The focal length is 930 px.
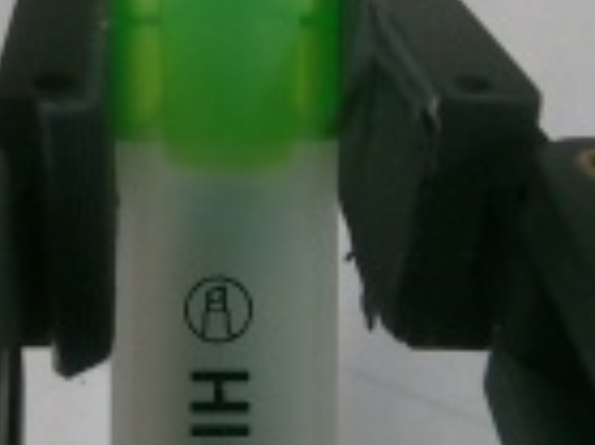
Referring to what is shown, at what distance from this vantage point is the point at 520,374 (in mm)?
88

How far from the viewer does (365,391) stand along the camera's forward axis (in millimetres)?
205

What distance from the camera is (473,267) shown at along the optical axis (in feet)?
0.297

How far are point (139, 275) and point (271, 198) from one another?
0.017 meters

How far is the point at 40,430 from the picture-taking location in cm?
20.1

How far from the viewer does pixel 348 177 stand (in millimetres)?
103

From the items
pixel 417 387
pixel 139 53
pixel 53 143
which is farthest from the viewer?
pixel 417 387

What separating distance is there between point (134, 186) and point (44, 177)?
0.072ft

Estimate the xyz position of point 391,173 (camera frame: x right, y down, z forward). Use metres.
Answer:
(0.009, -0.005, 0.091)

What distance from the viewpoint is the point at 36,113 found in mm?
78

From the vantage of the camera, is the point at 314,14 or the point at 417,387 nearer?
the point at 314,14

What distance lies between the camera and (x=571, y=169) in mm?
83

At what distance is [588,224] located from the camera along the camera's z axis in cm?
7.7

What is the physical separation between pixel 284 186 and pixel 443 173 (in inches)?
0.90

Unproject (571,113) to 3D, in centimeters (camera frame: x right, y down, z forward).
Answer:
(6.2, -2.6, 22.2)

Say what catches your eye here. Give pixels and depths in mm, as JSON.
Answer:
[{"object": "green highlighter", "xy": [224, 246], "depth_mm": 102}]
